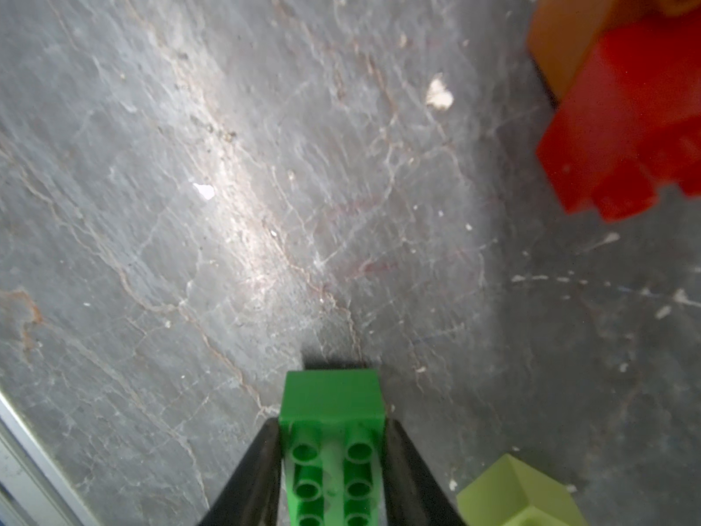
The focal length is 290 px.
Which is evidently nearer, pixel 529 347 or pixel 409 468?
pixel 409 468

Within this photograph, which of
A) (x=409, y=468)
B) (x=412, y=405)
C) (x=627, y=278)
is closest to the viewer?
(x=409, y=468)

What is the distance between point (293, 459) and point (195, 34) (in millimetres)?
112

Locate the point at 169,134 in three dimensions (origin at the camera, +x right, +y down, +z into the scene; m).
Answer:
(-0.054, -0.035, 0.084)

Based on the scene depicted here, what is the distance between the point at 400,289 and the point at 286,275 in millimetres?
39

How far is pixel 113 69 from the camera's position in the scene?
0.258 feet

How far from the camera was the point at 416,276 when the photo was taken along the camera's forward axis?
9.8 cm

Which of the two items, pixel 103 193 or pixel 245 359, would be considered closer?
pixel 103 193

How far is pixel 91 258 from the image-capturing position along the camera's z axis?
0.099m

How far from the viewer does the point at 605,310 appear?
10.0 centimetres

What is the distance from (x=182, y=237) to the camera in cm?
9.5

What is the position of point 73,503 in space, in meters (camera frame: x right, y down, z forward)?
(-0.149, 0.121, 0.150)

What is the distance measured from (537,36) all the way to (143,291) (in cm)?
13.5

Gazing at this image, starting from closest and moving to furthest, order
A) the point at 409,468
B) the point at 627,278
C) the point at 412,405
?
the point at 409,468 → the point at 627,278 → the point at 412,405

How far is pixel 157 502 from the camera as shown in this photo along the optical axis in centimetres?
14.6

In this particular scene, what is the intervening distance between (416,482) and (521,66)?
97mm

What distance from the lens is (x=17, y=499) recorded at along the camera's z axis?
15.1 centimetres

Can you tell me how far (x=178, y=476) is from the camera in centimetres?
13.8

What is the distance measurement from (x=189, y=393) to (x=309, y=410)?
63 millimetres

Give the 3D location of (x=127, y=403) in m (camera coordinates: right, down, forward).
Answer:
(-0.097, 0.057, 0.123)

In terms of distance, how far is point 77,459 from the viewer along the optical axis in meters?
0.137

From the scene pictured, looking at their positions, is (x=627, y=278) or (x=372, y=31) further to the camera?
(x=627, y=278)

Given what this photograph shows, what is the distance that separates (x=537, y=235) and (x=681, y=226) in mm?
39
